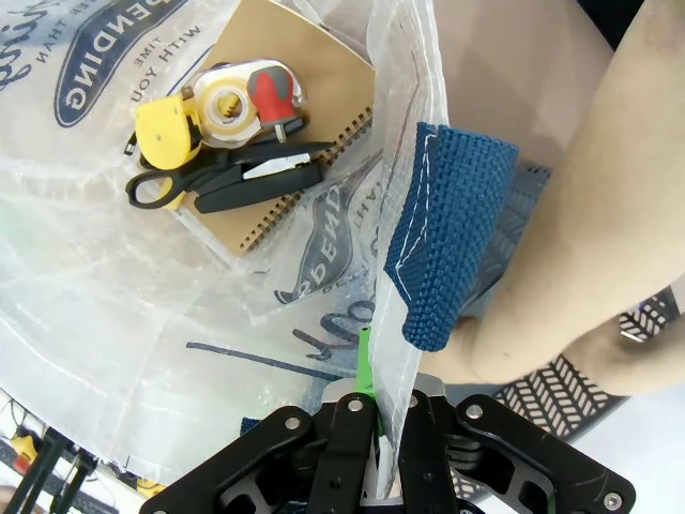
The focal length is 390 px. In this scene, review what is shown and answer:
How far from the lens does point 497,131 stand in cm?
32.1

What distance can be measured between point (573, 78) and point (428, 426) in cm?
36.0

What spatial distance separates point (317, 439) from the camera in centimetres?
9.5

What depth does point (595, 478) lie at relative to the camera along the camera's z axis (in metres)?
0.065

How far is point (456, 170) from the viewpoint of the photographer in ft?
0.262

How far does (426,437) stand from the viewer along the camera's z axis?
0.087 meters

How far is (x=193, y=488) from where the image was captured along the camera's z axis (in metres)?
0.072

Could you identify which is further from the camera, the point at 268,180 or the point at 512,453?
the point at 268,180

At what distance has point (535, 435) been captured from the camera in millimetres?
83

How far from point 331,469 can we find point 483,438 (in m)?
0.039

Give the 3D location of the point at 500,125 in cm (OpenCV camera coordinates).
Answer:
(13.8, -12.6, 31.9)

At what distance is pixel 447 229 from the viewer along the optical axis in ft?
0.277

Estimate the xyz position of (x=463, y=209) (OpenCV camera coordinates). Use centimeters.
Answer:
(2.6, -1.2, 8.3)

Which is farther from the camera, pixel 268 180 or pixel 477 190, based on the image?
pixel 268 180

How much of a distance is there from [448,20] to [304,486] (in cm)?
34.8

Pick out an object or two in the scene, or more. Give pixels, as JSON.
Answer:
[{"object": "forearm", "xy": [578, 235]}]

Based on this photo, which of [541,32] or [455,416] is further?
[541,32]

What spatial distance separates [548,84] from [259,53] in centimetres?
26.2
